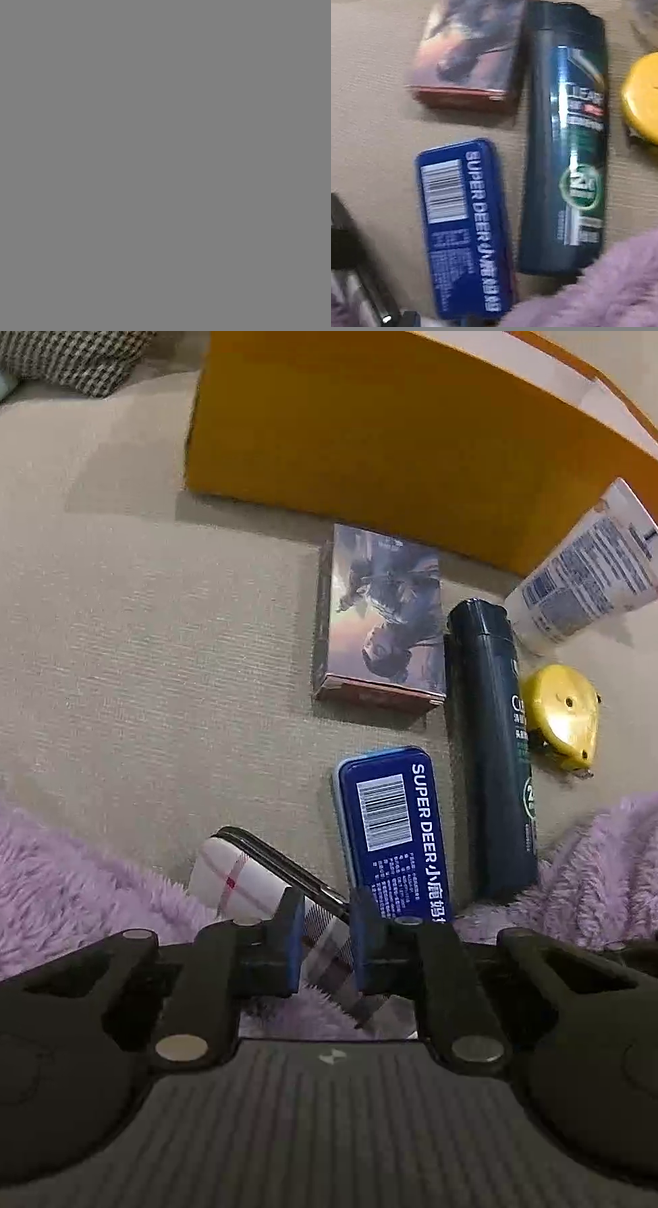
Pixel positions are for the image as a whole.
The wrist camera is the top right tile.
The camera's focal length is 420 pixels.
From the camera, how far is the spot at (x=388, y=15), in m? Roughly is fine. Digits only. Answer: 0.28
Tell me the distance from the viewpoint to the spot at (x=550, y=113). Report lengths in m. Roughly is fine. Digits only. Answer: 0.19
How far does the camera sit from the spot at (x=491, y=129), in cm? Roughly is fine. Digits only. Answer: 23
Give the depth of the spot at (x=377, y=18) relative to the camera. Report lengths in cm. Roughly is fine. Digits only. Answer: 29
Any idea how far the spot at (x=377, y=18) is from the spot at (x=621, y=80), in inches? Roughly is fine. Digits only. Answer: 7
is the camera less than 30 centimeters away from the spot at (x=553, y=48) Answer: yes
